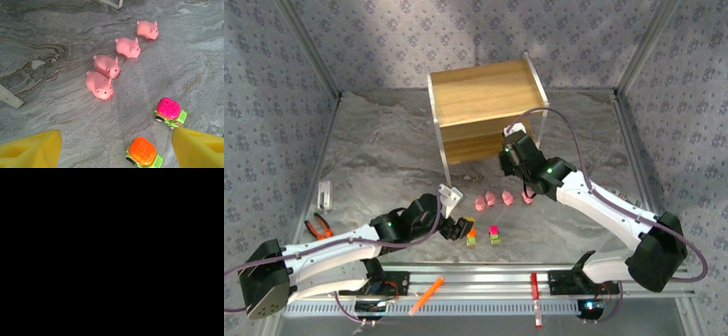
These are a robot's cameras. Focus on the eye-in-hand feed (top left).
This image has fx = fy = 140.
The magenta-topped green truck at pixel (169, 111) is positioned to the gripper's right.
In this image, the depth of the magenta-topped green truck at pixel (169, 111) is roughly 7.3 inches.
